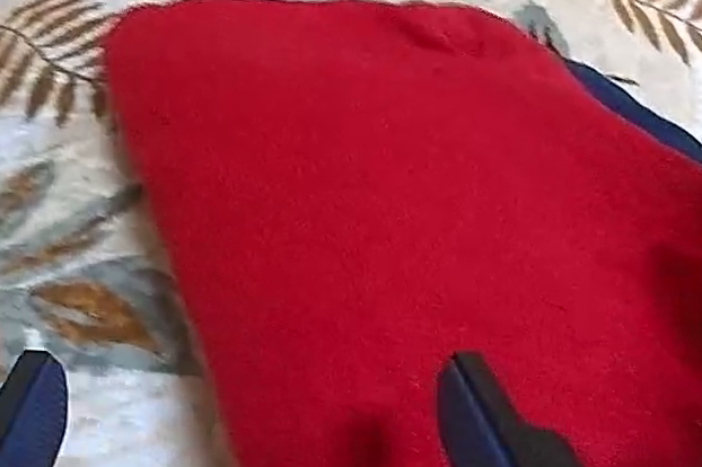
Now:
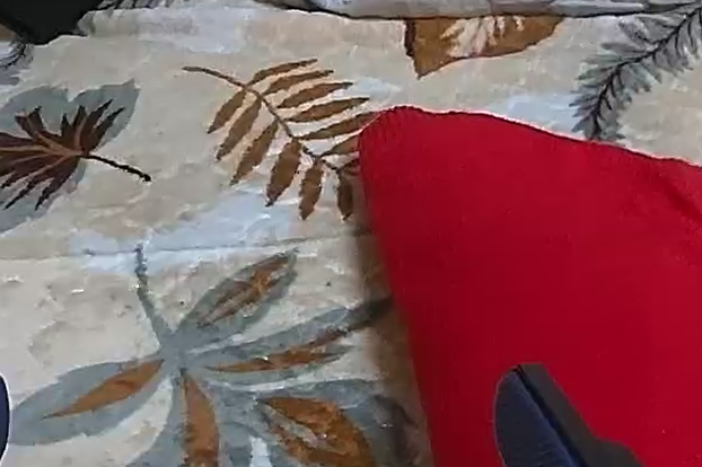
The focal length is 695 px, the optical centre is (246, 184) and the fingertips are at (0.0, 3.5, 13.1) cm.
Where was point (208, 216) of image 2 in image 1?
out of view
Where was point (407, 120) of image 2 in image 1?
[143, 16]
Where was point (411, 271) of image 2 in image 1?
[160, 150]
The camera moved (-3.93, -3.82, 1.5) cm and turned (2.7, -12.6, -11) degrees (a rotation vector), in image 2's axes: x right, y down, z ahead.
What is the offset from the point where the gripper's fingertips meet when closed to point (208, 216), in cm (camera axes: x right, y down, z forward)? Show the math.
In image 1: out of view, so can't triangulate
Depth ≈ 33.6 cm
Right of the camera = (x - centre x) × depth / focal length = (208 - 246) × 33.6 / 695 = -1.8 cm
Down from the camera = (y - centre y) × depth / focal length = (216 - 184) × 33.6 / 695 = 1.5 cm
Offset = (right, down, depth) - fingertips = (-1.8, 1.5, 33.6) - (0.0, 3.5, 13.1) = (-1.8, -2.0, 20.5) cm
Between the fingers? no
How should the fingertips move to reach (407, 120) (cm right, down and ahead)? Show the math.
In image 1: (143, 16)
Lens distortion: too large to triangulate
Depth ≈ 32.1 cm
Right of the camera ≈ 7.6 cm
Down from the camera ≈ -3.0 cm
Offset = (right, down, depth) - fingertips = (7.6, -3.0, 32.1) - (0.0, 3.5, 13.1) = (7.6, -6.5, 19.0) cm
Between the fingers? no
